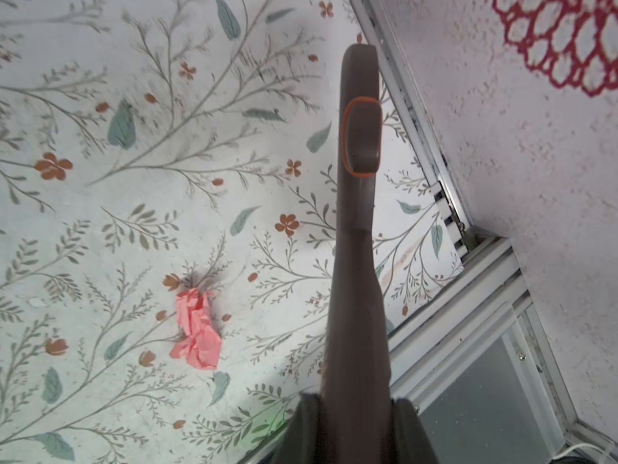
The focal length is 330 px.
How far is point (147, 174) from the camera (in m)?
0.243
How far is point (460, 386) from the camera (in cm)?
36.7
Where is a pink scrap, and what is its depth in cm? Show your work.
Position in the image: (201, 345)
Edges: (193, 366), (202, 293)
Apparent span = √((202 - 193)² + (366 - 293)²) = 74 px
Physical span ≈ 5.4 cm
Distance = focal length × physical span / apparent span = 330 × 5.4 / 74 = 24.1 cm
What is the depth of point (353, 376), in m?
0.086
